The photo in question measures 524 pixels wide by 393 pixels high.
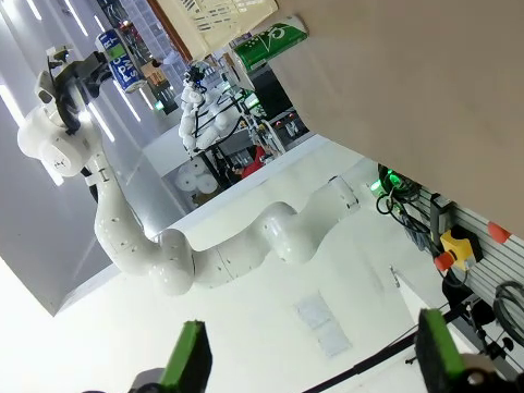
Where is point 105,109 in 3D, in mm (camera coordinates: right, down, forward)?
(-2235, -1232, 5183)

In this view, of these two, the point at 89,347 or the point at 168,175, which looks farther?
the point at 168,175

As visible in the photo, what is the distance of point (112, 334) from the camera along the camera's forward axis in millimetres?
2045

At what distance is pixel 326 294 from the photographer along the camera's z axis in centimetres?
225.5

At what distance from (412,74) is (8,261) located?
2257 millimetres

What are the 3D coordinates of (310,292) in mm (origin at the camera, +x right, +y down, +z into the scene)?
(277, 560, 2231)

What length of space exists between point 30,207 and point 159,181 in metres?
3.274

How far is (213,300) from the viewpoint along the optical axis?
215.9cm

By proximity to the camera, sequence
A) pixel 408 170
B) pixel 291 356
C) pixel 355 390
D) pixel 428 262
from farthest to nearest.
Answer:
pixel 355 390, pixel 291 356, pixel 428 262, pixel 408 170

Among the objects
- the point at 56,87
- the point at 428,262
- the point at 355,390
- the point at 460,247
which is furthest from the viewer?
the point at 355,390

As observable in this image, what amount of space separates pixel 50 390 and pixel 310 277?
1.897 m

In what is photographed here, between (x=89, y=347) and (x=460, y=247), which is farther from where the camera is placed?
(x=89, y=347)

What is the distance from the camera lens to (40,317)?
1.976 metres

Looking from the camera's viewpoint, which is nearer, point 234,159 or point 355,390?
point 355,390

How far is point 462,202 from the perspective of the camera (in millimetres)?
482

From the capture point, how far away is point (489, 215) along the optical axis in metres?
0.428

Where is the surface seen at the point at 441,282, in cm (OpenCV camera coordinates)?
(56.8, 27.4, 113.3)

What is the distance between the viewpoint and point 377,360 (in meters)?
0.725

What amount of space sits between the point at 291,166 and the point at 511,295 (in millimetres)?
1345

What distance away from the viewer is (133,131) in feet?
19.582

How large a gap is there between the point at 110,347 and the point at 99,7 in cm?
726.3

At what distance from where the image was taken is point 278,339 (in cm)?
231.3

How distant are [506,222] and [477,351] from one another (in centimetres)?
60.5
